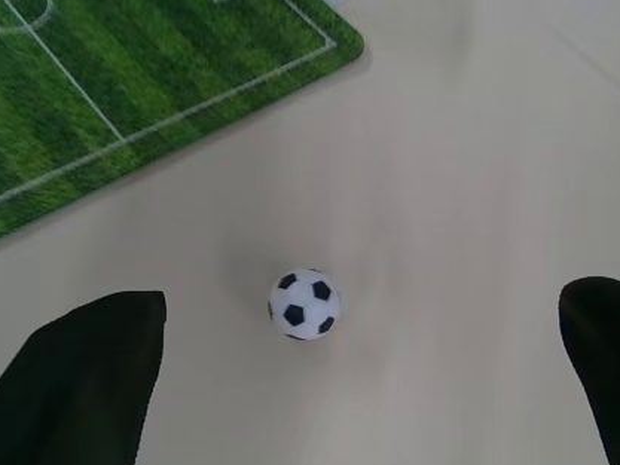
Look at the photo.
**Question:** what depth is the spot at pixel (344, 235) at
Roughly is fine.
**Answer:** About 0.22 m.

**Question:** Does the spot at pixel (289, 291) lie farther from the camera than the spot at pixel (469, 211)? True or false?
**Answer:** false

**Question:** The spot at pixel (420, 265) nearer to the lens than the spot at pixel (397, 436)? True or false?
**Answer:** false

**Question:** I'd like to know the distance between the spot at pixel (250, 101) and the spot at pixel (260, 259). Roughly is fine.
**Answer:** Straight line: 0.08 m.

